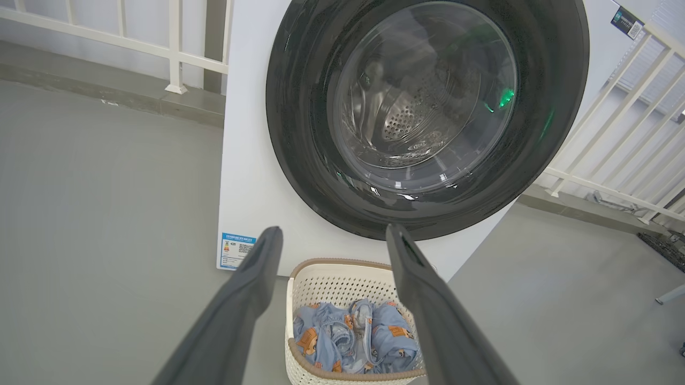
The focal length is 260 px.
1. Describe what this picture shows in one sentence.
A gripper is held in front of a white front-loading washing machine, with a basket of blue patterned fabric on the grey floor below it.
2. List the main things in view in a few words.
Washing machine, basket, blue patterned fabric, white railings, gripper fingers
3. I need to know which of the white railing at (177, 53) and the door at (300, 134) is farther from the camera. Format: JSON
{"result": "white railing"}
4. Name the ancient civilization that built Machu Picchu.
The Inca civilization built Machu Picchu.
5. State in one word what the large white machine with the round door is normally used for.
Washing
6. How much further away from here is the surface at (621, 190) than the surface at (461, 219) (millimetres)? Format: JSON
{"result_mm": 1167}
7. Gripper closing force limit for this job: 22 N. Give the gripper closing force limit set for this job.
22 N
